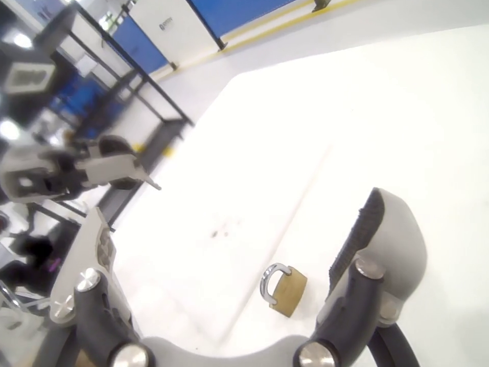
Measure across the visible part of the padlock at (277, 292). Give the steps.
Real size ≈ 4.5 cm
Opposite edges: (270, 307), (292, 267)
Size in the image = √((292 - 270)² + (307 - 267)²) = 46 px
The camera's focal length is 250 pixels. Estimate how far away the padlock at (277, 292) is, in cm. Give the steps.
Distance from the camera = focal length · real size / size in the image = 250 · 4.5 / 46 = 24.5 cm
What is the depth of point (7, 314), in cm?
121.6
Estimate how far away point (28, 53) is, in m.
0.23
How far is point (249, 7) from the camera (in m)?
2.31
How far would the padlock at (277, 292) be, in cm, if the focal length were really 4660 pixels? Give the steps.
Distance from the camera = focal length · real size / size in the image = 4660 · 4.5 / 46 = 455.9 cm
